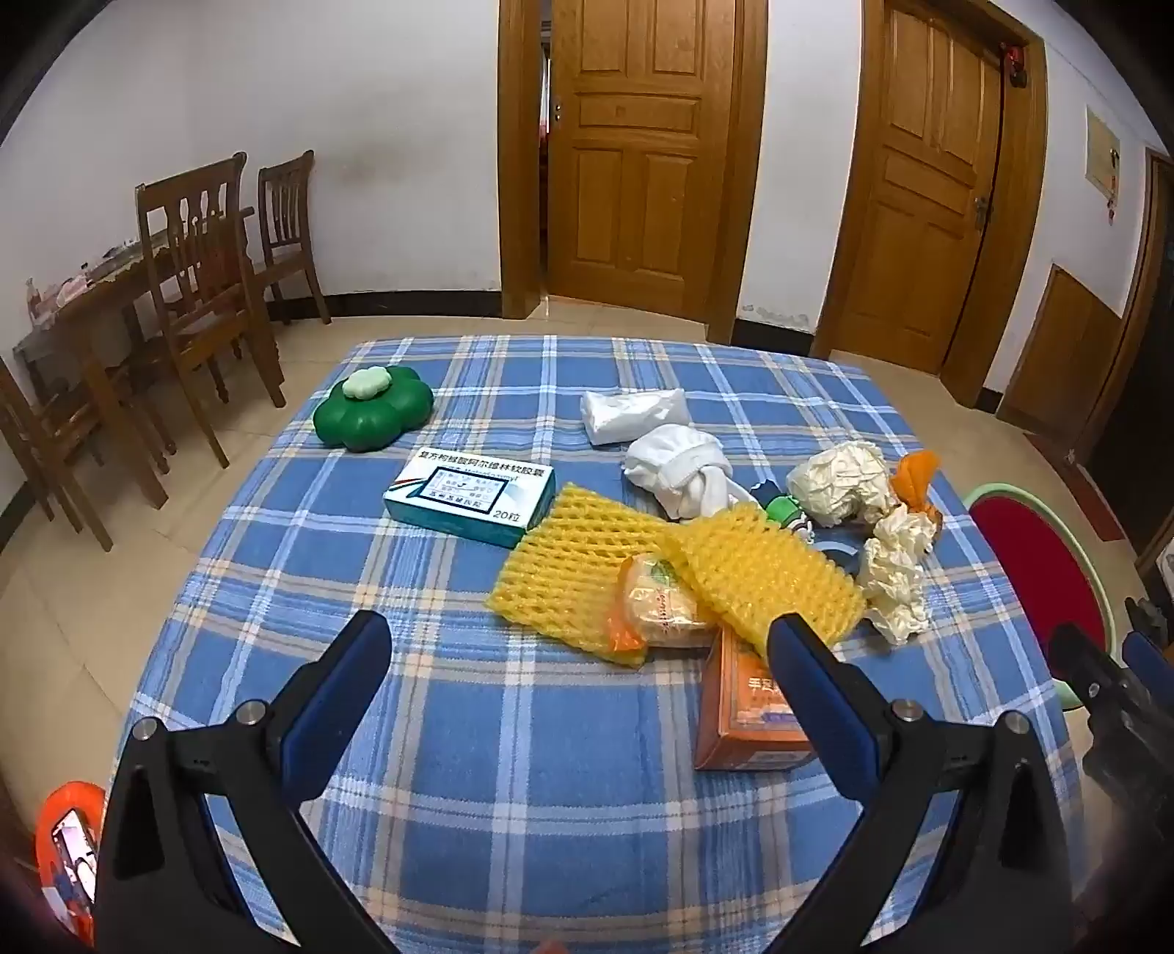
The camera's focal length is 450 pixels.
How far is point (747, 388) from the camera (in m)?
0.379
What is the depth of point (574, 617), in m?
0.194
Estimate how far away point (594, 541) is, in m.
0.227
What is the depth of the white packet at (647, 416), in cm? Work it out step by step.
True size: about 7.6 cm
Opposite edges: (583, 419), (690, 415)
Size in pixels = sqrt((690 - 583)^2 + (419 - 415)^2) = 107 px
Depth = focal length * true size / size in pixels = 450 * 7.6 / 107 = 32.0 cm
